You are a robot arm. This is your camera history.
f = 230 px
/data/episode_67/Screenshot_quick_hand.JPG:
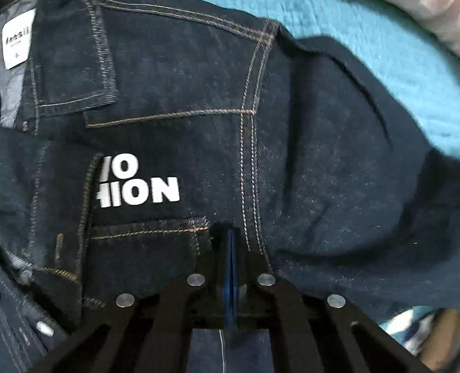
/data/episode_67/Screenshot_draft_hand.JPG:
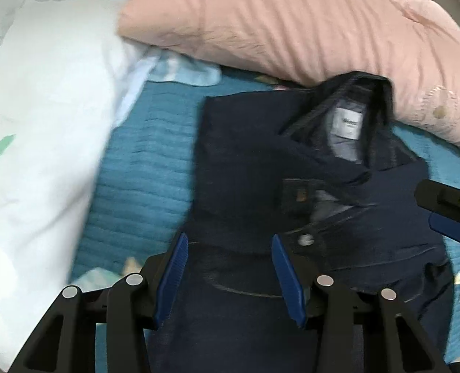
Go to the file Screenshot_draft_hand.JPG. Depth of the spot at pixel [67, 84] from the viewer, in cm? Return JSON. {"estimate_cm": 25}
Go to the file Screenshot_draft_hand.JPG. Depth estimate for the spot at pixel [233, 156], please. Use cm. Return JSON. {"estimate_cm": 31}
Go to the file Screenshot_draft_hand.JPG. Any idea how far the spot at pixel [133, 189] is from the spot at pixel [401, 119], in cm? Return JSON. {"estimate_cm": 46}
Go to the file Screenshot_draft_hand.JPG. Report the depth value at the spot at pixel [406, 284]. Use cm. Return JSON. {"estimate_cm": 26}
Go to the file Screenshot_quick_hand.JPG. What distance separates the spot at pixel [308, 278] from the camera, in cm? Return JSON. {"estimate_cm": 13}
